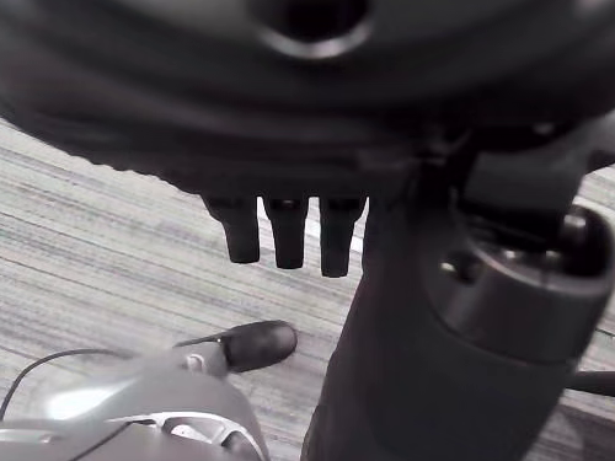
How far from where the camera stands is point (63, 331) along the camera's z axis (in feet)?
1.91

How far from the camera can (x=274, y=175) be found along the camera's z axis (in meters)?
0.06

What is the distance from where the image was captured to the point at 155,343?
579 mm

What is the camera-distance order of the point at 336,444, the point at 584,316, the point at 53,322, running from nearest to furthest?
the point at 584,316 < the point at 336,444 < the point at 53,322

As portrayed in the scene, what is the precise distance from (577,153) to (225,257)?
0.59 m

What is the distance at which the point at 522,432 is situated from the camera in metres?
0.06

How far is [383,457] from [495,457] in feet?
0.07

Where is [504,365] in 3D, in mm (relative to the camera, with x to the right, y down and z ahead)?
(30, 21, 53)

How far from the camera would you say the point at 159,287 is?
1.965ft

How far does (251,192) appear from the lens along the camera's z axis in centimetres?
7.3

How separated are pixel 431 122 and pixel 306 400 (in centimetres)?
58.6

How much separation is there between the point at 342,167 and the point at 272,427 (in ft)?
1.93

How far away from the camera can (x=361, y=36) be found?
4.5cm

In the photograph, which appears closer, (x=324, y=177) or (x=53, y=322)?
(x=324, y=177)

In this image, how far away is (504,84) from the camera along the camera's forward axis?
46mm

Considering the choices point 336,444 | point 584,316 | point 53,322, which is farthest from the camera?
point 53,322

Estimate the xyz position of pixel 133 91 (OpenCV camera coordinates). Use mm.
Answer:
(-23, -18, 53)

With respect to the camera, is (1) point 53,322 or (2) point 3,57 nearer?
(2) point 3,57

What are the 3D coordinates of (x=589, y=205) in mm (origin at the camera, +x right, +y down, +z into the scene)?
(539, -47, 680)

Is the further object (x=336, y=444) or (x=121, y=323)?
(x=121, y=323)

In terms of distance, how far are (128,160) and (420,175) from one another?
48mm

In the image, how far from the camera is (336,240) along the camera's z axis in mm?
148
